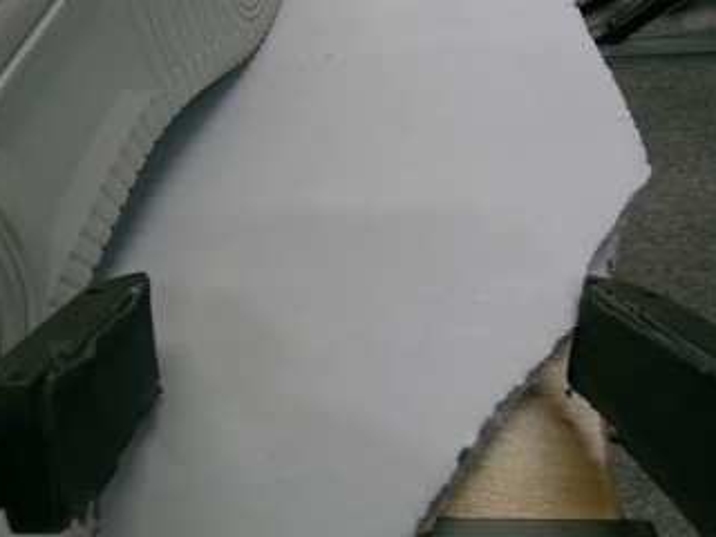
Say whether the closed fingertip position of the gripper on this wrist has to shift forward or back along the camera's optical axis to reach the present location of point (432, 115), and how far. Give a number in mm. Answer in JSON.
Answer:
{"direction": "forward", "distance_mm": 26}

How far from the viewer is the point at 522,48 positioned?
0.154 meters

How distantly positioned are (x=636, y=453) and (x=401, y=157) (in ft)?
0.278

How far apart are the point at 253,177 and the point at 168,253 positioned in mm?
31

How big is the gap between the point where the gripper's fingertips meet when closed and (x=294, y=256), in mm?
18

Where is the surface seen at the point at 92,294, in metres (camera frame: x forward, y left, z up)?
(0.080, 0.045, -0.004)

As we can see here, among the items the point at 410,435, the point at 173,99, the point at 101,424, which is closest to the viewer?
the point at 101,424

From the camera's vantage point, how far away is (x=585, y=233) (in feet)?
0.368

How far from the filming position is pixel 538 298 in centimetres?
10.4

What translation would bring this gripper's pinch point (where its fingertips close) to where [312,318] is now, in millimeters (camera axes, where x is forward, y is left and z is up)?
(-8, 10, -4)

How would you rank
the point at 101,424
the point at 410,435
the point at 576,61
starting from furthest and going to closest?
the point at 576,61 → the point at 410,435 → the point at 101,424

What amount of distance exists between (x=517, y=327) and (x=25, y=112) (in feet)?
0.330

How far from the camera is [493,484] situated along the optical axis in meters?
0.089

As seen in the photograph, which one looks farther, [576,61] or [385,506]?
[576,61]

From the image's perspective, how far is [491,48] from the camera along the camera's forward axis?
0.155m

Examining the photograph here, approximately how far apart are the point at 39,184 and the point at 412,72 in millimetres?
110

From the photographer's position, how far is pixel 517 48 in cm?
15.4

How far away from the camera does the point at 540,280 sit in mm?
106

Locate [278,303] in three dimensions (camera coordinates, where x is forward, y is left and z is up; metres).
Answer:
(0.107, 0.018, -0.008)

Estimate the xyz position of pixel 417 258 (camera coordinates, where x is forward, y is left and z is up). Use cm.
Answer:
(11.1, -1.3, 0.2)

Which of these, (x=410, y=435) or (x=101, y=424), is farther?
(x=410, y=435)

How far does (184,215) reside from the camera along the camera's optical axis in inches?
4.88

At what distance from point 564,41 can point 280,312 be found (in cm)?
12.3

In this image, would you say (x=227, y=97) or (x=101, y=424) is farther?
(x=227, y=97)

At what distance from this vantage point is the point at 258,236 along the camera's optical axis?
11.8 cm

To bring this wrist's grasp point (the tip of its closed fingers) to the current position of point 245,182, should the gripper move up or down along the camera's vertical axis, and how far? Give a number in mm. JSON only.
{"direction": "up", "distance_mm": 30}

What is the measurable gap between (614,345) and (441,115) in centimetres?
8.4
